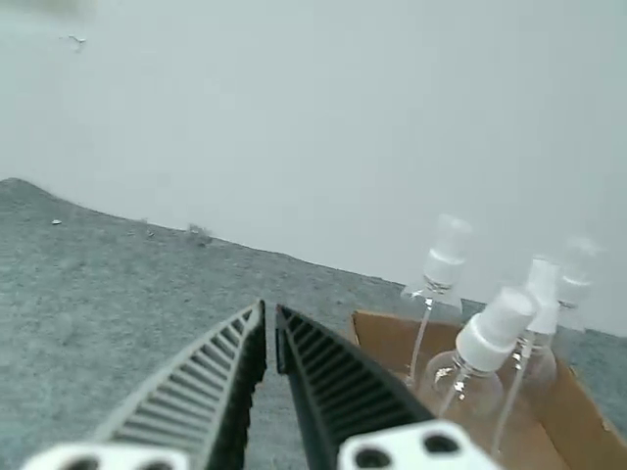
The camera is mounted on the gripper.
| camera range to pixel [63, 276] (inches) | 17.7 |
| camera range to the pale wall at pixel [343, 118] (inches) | 20.0 |
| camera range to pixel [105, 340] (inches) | 14.8 |
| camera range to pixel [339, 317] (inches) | 18.9 |
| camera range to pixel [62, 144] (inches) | 23.1 |
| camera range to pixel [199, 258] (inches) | 20.6 |
